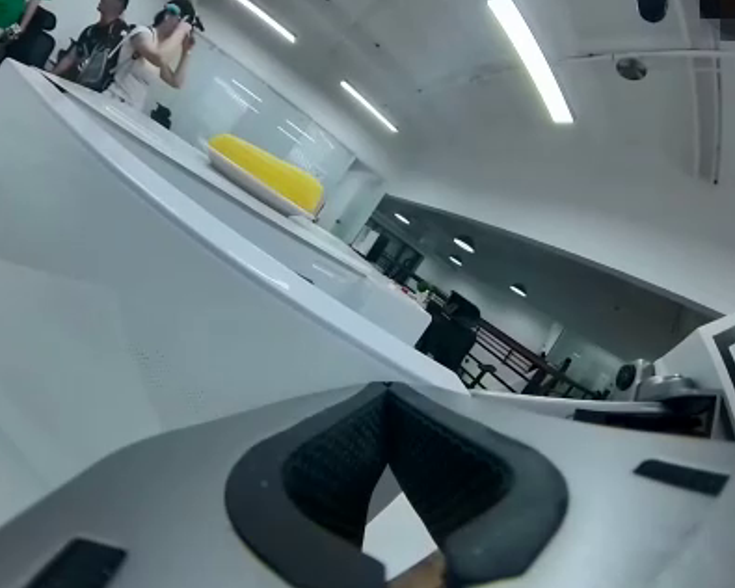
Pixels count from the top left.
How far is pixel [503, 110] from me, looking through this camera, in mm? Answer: 3228 mm from the camera.
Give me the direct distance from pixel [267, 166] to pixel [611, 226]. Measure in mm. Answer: It comes to 3438 mm.
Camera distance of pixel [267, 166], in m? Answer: Approximately 0.297 m.
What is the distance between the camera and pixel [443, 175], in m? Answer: It's 4.373 m away.
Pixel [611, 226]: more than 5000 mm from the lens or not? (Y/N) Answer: N.
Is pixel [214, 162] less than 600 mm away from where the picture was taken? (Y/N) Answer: Y.
